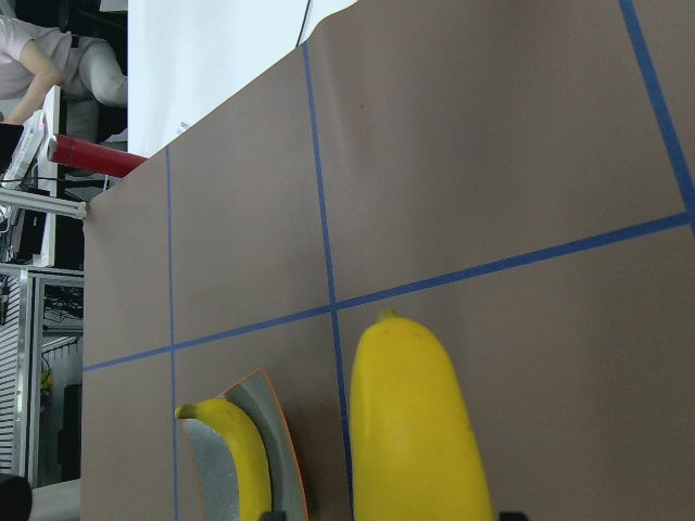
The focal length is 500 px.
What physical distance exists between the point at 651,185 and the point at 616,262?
70 millimetres

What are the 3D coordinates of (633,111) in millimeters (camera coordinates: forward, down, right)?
(437, -129, 250)

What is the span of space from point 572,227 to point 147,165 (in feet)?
2.884

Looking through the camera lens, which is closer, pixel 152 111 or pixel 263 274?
pixel 263 274

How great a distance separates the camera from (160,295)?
95.6 centimetres

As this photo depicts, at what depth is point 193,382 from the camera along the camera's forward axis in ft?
2.782

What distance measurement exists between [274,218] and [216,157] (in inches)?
8.16

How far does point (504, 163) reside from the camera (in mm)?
514

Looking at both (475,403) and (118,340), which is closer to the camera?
(475,403)

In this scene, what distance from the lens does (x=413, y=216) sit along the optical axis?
0.583 m

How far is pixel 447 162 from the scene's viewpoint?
55.9 centimetres

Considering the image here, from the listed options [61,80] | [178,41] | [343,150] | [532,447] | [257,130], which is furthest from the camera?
[61,80]

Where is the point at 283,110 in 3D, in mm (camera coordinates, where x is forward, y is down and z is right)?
(766, -227, -97)

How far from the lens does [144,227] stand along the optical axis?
102.7cm

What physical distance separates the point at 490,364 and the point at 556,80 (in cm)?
28.6

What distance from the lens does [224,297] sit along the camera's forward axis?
32.18 inches

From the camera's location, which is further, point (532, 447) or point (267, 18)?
point (267, 18)

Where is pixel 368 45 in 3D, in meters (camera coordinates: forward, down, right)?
(0.660, -0.282, 0.028)

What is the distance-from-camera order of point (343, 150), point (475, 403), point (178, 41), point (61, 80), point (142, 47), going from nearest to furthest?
point (475, 403), point (343, 150), point (178, 41), point (142, 47), point (61, 80)

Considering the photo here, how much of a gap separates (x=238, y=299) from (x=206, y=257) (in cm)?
12.2

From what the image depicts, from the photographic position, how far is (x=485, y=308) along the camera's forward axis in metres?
0.511

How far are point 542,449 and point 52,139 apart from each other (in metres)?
1.139

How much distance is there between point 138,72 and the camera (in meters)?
1.381
